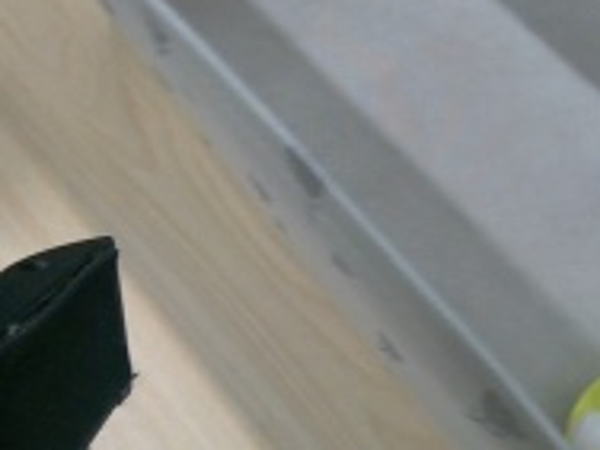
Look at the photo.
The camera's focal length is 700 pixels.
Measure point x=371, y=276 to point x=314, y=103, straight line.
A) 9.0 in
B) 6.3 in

A)

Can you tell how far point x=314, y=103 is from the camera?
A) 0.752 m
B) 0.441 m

B)

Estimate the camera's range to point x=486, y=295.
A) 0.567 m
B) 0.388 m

B)

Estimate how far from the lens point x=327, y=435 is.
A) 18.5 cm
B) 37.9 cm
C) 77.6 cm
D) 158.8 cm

B)

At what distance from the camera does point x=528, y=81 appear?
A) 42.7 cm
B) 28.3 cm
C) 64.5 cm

A)

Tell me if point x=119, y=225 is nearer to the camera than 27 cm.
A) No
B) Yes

A)

